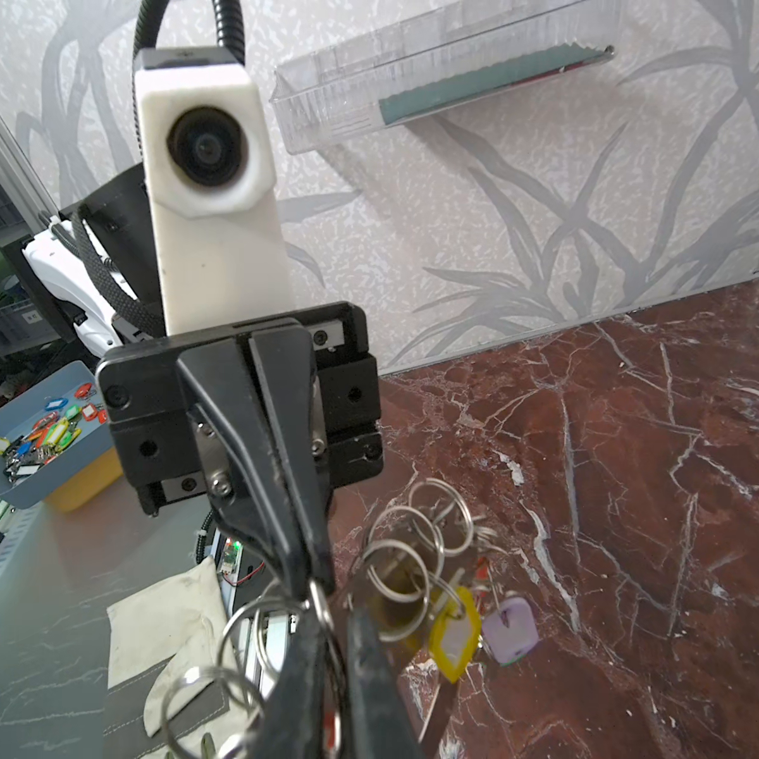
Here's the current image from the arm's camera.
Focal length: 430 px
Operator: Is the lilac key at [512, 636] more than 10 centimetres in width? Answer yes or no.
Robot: no
